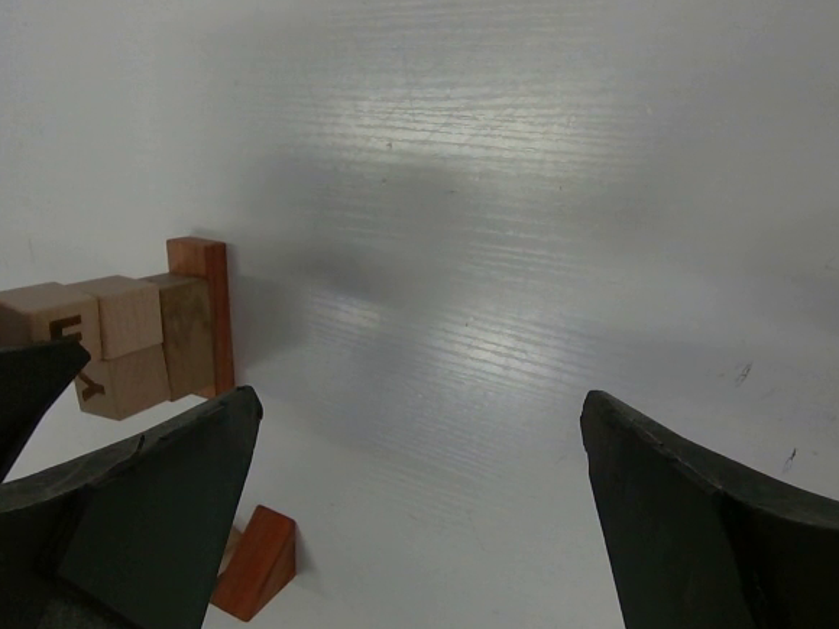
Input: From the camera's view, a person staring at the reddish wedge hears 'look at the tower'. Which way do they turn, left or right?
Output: left
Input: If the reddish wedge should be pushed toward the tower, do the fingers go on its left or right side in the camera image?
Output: right
